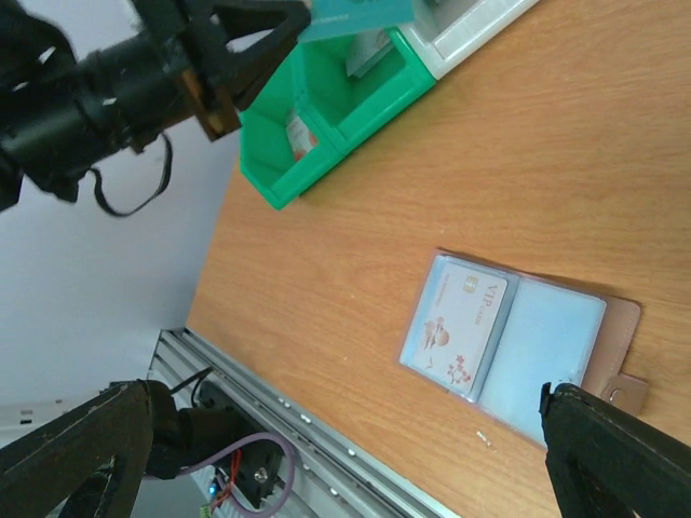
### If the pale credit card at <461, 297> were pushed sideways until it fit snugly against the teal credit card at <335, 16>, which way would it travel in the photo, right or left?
left

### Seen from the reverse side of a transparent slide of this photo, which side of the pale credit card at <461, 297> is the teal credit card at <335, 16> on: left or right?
right

